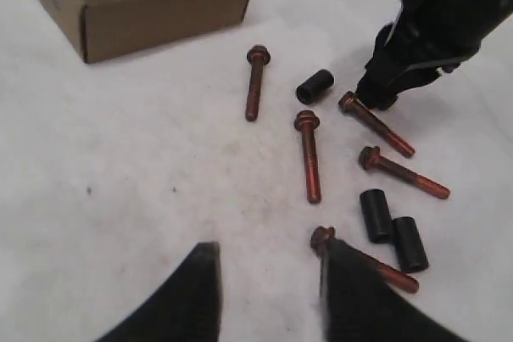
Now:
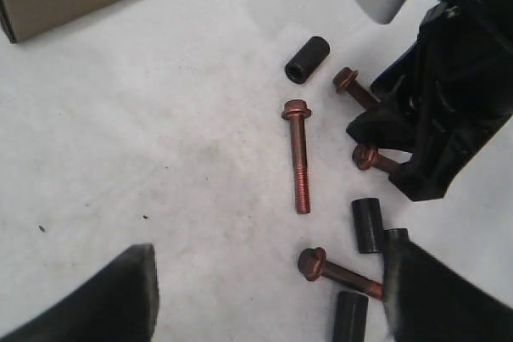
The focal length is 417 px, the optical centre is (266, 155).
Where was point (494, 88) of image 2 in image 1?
moved
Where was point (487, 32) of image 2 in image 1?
moved
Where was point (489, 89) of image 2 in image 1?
moved
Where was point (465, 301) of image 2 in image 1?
on the gripper
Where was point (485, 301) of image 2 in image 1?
on the gripper
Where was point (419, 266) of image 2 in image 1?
on the gripper
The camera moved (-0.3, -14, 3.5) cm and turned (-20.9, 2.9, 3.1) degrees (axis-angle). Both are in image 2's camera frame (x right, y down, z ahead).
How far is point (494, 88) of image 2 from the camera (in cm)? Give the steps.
Match in image 1: it moved, so can't triangulate
Depth: about 20.2 cm
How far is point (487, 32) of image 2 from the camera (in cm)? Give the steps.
Match in image 1: it moved, so can't triangulate
Depth: about 19.1 cm
